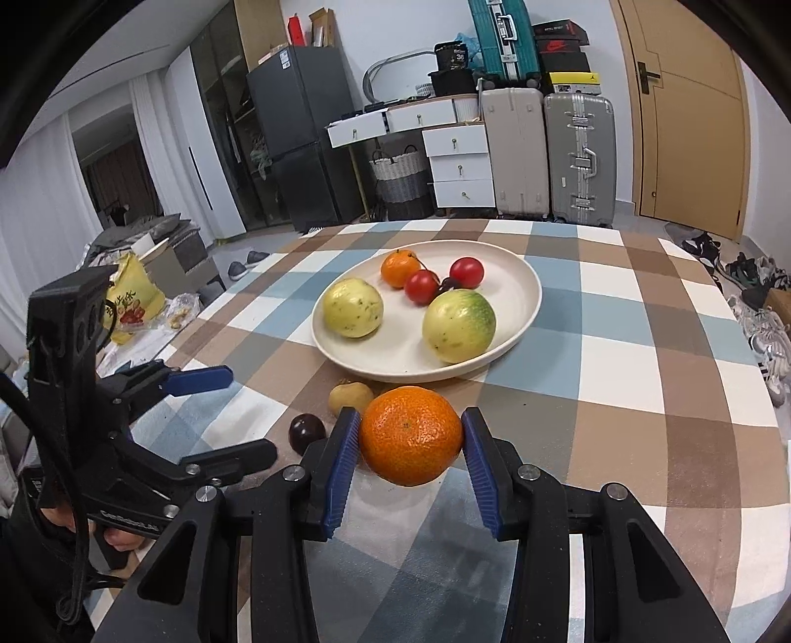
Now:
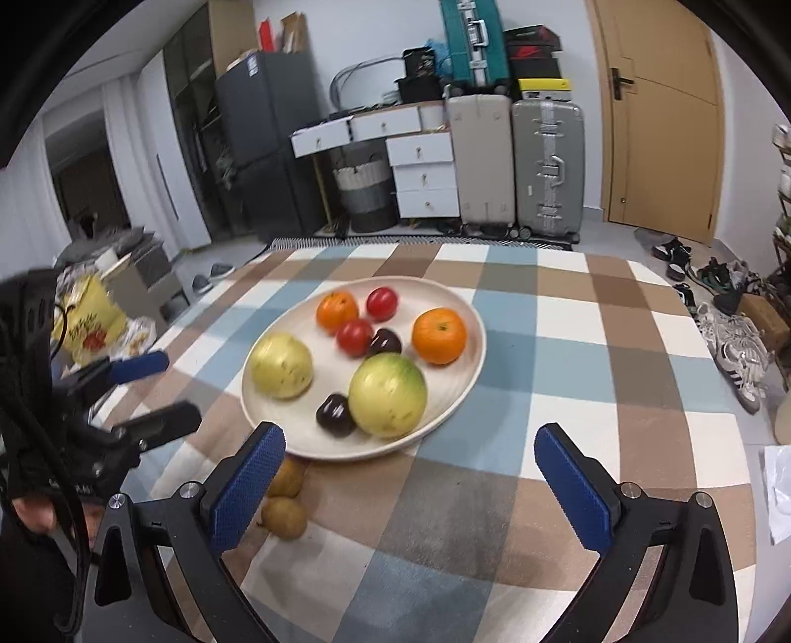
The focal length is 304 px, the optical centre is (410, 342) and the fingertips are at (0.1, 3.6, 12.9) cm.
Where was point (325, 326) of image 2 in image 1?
[389, 280]
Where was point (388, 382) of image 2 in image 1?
[464, 310]
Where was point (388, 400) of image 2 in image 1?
[464, 325]
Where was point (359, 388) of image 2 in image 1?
[435, 318]
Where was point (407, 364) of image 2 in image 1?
[479, 297]
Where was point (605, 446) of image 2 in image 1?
[649, 381]
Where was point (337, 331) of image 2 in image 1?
[404, 282]
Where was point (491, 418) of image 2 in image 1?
[548, 352]
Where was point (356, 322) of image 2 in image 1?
[423, 272]
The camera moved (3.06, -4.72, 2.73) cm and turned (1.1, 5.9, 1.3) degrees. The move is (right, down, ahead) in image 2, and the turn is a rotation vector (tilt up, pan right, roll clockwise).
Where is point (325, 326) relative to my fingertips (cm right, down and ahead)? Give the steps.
Match in image 1: (389, 280)
Lens distortion: small
With the camera's turn undone = (389, 280) rotated by (-1.1, -5.9, -1.3) degrees = (356, 286)
Shift in y = 286 - 326 = -40 px
Pixels from centre = 286 - 342 = -56 px
Depth = (focal length × move down - pixels from centre × move ahead) / shift = (304 × (-4.72) - (-56) × 2.73) / (-40) = (-1434.88 - (-152.88)) / (-40) = -1282 / (-40) = 32.0 cm
Right of the camera ≈ -9.2 cm
Down from the camera ≈ -1.7 cm
Offset = (right, down, depth) - fingertips = (-9.2, -1.7, 32.0) - (0.1, 3.6, 12.9) = (-9.3, -5.3, 19.1) cm
Would the fingertips close on that exact spot? no
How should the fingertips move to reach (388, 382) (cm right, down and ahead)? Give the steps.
Match in image 1: (464, 310)
Lens distortion: small
With the camera's turn undone = (464, 310) rotated by (-1.1, -5.9, -1.3) degrees = (431, 315)
Shift in y = 315 - 382 = -67 px
Pixels from centre = 315 - 342 = -27 px
Depth = (focal length × move down - pixels from centre × move ahead) / shift = (304 × (-4.72) - (-27) × 2.73) / (-67) = (-1434.88 - (-73.71)) / (-67) = -1361.17 / (-67) = 20.3 cm
Right of the camera = (x - centre x) × depth / focal length = (388 - 410) × 20.3 / 304 = -1.5 cm
Down from the camera = (y - centre y) × depth / focal length = (382 - 342) × 20.3 / 304 = 2.7 cm
Offset = (right, down, depth) - fingertips = (-1.5, 2.7, 20.3) - (0.1, 3.6, 12.9) = (-1.6, -0.9, 7.4) cm
Would the fingertips close on that exact spot? no
